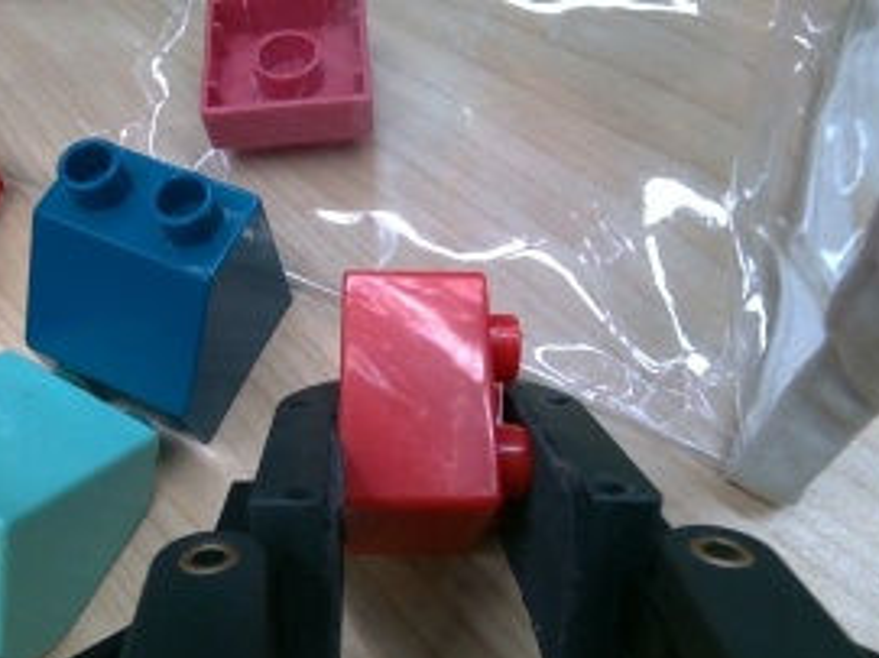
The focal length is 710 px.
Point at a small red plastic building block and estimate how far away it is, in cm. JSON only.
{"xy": [287, 56], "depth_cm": 13.9}
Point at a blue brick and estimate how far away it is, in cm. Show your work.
Pixel: (157, 293)
Edge pixels: (34, 225), (266, 335)
Apparent size = sqrt((266 - 34)^2 + (335 - 225)^2) = 257 px
Physical size ≈ 3.9 cm
Distance = focal length * physical size / apparent size = 710 * 3.9 / 257 = 10.8 cm
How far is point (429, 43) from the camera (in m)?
0.150
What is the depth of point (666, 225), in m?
0.129
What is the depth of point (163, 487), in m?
0.116
